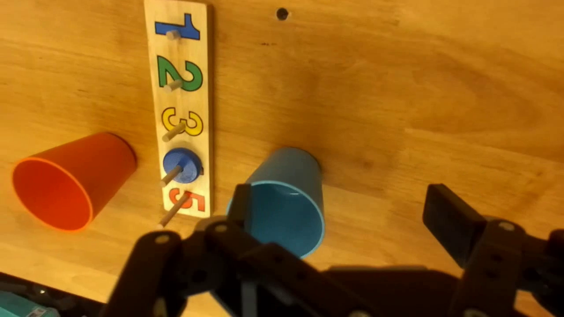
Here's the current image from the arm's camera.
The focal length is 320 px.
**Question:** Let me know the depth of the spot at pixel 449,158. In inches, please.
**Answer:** approximately 11.1 in

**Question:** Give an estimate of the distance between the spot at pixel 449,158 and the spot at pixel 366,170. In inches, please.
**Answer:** approximately 2.8 in

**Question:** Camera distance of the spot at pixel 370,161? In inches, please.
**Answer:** approximately 11.7 in

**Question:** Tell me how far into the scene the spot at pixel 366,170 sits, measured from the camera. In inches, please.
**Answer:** approximately 11.9 in

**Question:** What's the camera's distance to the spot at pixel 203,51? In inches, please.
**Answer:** approximately 10.7 in

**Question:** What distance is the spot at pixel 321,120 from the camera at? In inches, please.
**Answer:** approximately 11.4 in

